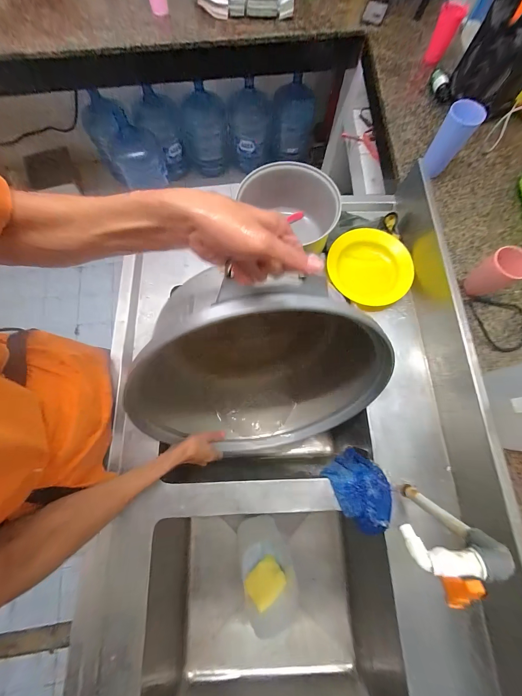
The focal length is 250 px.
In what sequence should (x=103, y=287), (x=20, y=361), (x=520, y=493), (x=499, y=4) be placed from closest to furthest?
(x=20, y=361)
(x=520, y=493)
(x=499, y=4)
(x=103, y=287)

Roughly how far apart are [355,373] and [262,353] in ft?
0.76

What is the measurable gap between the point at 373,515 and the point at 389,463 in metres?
0.12

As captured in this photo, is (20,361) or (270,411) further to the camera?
(270,411)

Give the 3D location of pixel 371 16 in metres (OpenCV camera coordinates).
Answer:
(0.445, -1.337, 1.022)

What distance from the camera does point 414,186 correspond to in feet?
2.28

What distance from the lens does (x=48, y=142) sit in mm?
1579

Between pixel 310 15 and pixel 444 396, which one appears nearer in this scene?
pixel 444 396

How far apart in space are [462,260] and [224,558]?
1.05 m

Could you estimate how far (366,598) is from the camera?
70.9 centimetres

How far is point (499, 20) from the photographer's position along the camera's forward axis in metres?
0.67

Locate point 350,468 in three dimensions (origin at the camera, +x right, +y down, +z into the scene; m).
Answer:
(0.194, 0.262, 0.550)

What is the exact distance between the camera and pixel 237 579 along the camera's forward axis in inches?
28.10

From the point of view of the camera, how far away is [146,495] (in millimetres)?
503

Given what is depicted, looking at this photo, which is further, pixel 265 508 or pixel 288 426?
pixel 288 426

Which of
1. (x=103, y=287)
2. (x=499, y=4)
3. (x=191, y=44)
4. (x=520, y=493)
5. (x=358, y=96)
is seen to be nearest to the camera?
(x=520, y=493)

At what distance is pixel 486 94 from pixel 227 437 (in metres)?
1.24

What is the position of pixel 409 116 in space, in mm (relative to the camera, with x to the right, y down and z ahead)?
(483, -750, 822)

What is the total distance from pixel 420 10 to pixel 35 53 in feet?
4.79

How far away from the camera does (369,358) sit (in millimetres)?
533

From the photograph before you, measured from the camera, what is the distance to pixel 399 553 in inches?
19.54

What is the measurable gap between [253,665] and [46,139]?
2.64 metres

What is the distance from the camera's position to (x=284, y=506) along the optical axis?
0.51m
